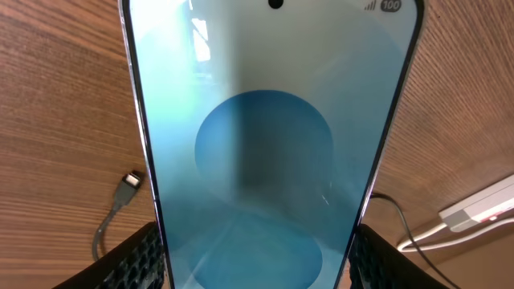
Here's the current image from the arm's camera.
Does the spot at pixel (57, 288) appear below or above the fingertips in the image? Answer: below
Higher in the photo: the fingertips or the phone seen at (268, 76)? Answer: the phone seen at (268, 76)
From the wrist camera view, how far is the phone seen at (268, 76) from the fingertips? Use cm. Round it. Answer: 6
